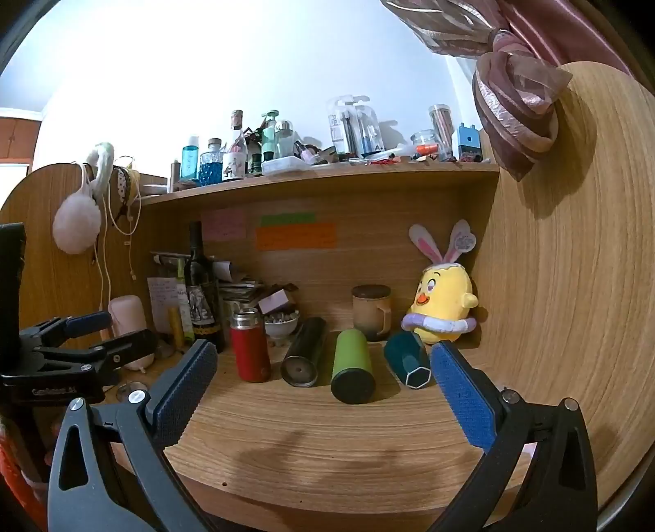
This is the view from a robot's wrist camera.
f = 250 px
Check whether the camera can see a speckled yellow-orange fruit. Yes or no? no
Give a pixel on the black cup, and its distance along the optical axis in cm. [305, 354], 41.2 cm
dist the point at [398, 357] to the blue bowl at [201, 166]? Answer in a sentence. I don't see a blue bowl.
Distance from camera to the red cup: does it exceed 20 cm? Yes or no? yes
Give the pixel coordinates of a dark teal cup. [407, 359]
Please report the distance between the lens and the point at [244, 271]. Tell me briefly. 68.0 cm, roughly.
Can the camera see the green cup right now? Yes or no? yes
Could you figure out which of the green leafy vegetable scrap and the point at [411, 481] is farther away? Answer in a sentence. I don't see a green leafy vegetable scrap.
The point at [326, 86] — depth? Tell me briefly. Around 56.7 cm.
